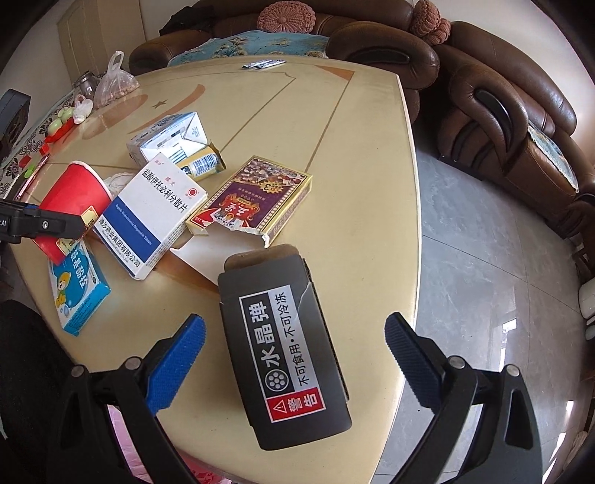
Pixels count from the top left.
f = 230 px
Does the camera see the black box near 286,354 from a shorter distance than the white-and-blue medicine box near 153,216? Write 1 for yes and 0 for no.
1
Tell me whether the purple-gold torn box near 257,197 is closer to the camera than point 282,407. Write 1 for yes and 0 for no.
0
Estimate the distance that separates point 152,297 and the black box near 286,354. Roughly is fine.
4in
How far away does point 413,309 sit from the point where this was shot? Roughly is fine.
6in
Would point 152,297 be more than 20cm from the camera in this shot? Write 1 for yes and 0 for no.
0
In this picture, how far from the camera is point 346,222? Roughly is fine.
7in
